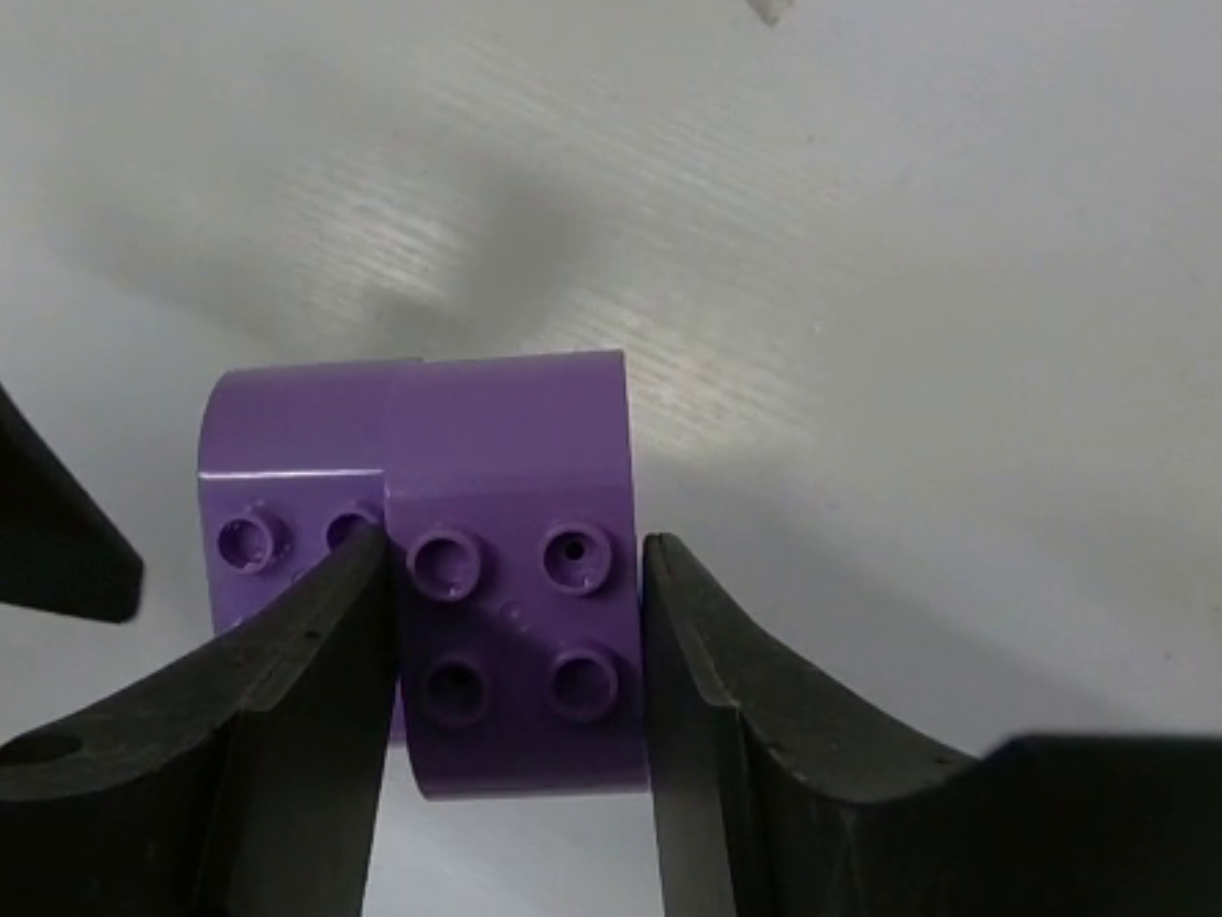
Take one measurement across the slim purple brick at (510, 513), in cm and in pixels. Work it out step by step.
Actual size: about 5.8 cm
Edges: (502, 360), (527, 791)
Apparent size = sqrt((527 - 502)^2 + (791 - 360)^2) = 432 px
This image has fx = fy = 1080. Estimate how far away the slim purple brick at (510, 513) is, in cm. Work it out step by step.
Depth = focal length * actual size / apparent size = 1080 * 5.8 / 432 = 14.5 cm
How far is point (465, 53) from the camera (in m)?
0.30
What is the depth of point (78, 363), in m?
0.33
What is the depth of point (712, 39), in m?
0.29
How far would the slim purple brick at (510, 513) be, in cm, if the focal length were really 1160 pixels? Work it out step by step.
Depth = focal length * actual size / apparent size = 1160 * 5.8 / 432 = 15.6 cm
